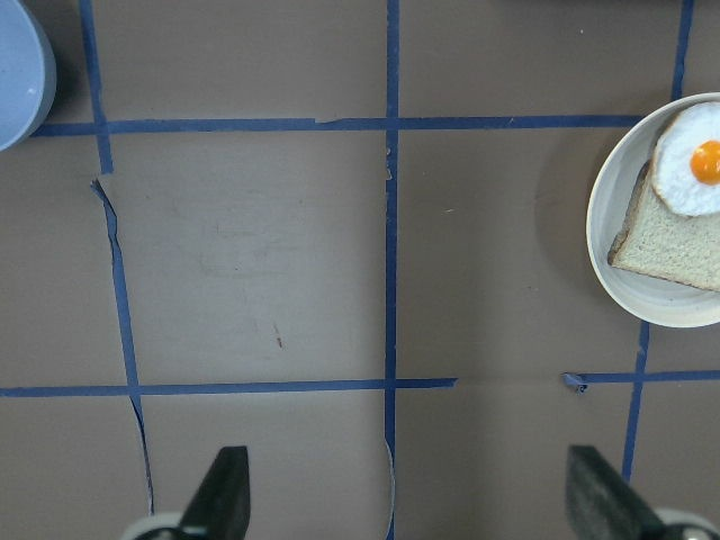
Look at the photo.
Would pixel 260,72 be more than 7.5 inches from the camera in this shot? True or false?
True
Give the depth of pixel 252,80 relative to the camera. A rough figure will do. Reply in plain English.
Seen from the camera, pixel 252,80 lies at a depth of 17 inches.
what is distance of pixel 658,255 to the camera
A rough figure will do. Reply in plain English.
The distance between the camera and pixel 658,255 comes out to 18 inches.
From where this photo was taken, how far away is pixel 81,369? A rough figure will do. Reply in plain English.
In this image, the depth of pixel 81,369 is roughly 19 inches.
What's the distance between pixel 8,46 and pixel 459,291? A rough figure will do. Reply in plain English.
The direct distance between pixel 8,46 and pixel 459,291 works out to 17 inches.
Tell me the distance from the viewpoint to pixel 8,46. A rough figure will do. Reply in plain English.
In camera coordinates, pixel 8,46 has a depth of 16 inches.
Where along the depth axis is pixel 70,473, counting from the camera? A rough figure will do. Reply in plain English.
The depth of pixel 70,473 is 20 inches.
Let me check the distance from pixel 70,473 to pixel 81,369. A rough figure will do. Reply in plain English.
Pixel 70,473 and pixel 81,369 are 4 inches apart.
